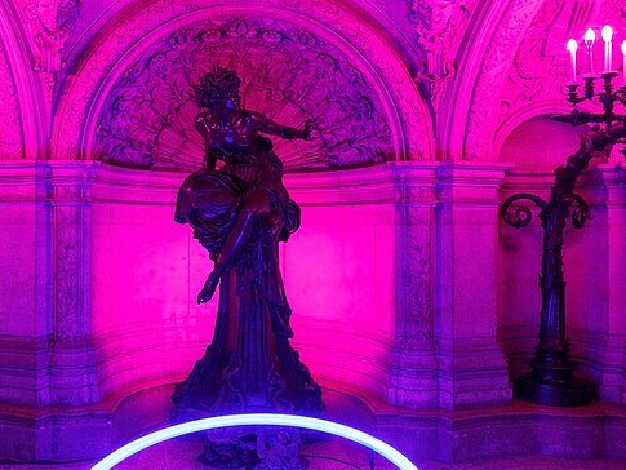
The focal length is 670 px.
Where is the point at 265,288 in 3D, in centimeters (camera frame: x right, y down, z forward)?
(-41, 44, 568)

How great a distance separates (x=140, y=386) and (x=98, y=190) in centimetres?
203

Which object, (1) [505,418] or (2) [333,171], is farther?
(2) [333,171]

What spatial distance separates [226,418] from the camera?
3332 mm

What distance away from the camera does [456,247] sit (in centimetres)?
621

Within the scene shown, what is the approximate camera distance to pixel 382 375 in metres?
6.57

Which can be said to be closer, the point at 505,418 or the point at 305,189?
the point at 505,418

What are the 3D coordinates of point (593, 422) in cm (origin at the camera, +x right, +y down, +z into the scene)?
(241, 161, 603)

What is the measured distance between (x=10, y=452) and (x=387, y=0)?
520cm

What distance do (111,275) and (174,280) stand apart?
0.87 metres

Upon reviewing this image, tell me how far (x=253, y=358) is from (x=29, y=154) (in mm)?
2766

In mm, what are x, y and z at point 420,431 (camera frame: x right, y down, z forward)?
(915, 1691, 5981)

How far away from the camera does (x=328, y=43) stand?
20.5 feet

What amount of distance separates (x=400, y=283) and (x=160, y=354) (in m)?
2.79

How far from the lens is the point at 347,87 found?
6.59m

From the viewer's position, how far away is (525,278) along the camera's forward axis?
270 inches

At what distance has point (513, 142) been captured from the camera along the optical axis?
6.83 m

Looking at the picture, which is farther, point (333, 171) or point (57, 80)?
point (333, 171)

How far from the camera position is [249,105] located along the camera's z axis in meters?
7.27

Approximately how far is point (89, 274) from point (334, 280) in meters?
2.58

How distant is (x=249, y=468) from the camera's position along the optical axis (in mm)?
5546
